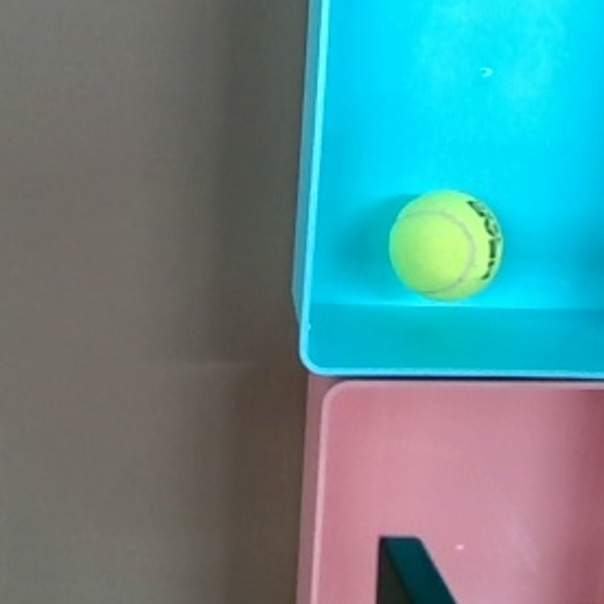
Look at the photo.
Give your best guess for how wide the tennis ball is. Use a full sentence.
The true width of the tennis ball is 6.4cm.
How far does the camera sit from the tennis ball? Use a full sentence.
The tennis ball lies at roughly 48.9cm from the camera.
